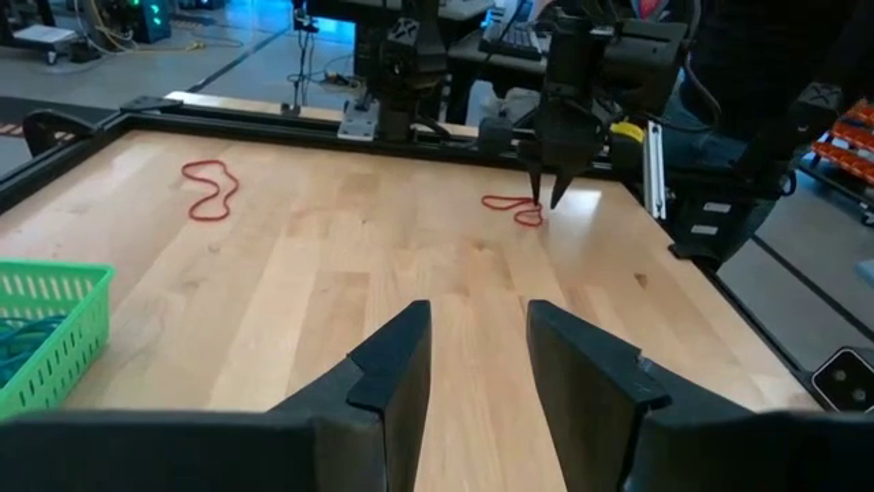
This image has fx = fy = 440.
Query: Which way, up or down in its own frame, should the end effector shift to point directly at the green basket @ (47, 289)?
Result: You'd move down.
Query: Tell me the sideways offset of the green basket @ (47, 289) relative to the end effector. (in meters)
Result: 0.272 meters to the left or so.
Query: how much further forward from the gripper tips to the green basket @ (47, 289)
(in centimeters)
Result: 16.6 centimeters in the pointing direction.
